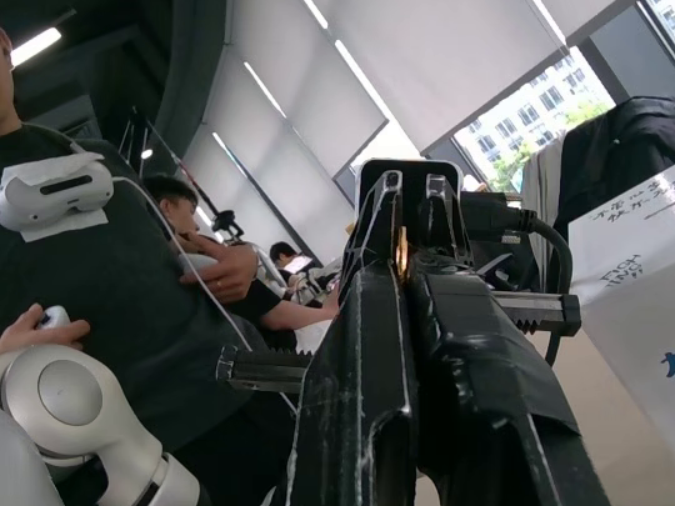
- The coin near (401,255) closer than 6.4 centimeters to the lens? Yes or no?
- No
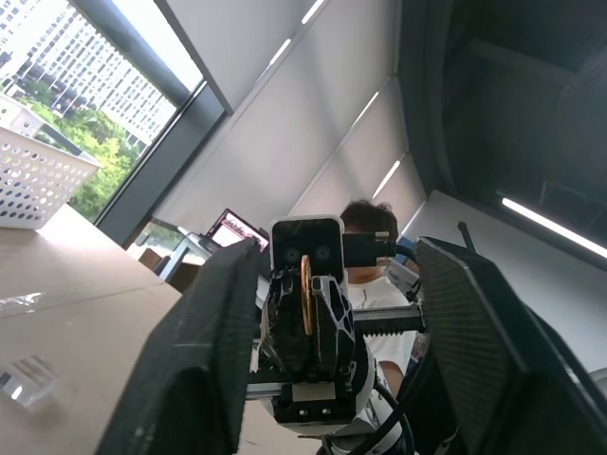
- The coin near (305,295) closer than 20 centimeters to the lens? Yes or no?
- Yes
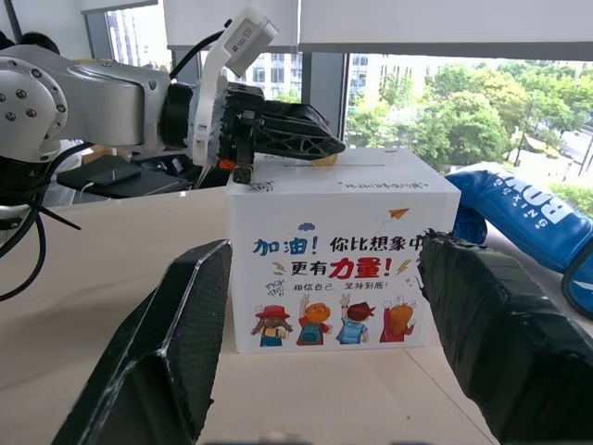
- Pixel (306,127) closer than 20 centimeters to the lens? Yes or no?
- No
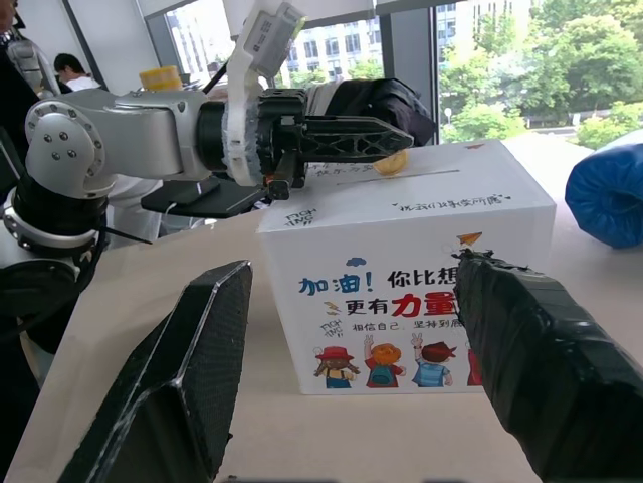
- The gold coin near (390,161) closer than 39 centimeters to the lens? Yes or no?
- Yes
